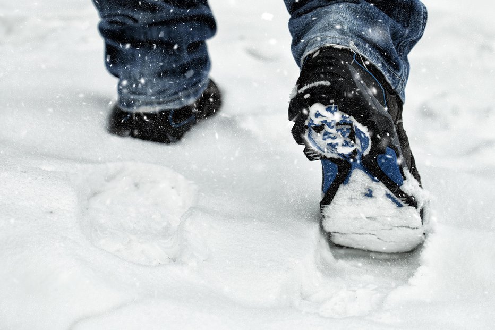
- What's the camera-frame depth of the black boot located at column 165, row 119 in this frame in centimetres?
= 87.2
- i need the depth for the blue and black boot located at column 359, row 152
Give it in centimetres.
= 65.7
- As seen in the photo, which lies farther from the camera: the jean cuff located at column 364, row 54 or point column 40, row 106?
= point column 40, row 106
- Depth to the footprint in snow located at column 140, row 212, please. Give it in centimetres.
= 74.0
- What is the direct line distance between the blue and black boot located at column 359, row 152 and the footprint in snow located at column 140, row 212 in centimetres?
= 27.4
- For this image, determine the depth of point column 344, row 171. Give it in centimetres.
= 67.9
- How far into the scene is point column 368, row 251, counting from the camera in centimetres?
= 72.0
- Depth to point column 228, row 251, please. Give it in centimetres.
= 66.5
